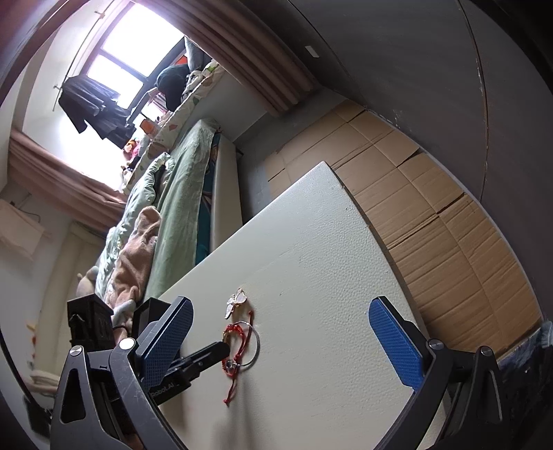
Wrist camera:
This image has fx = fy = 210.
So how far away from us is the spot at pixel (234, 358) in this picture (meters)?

Approximately 0.204 meters.

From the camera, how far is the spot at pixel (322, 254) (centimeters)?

Approximately 19.2 centimeters.

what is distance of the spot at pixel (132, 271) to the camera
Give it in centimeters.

Approximately 51.8 centimeters.

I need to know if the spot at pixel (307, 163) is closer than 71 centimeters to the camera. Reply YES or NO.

NO.

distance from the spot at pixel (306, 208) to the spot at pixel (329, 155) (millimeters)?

Approximately 826 millimeters.

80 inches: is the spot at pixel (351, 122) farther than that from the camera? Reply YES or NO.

NO.

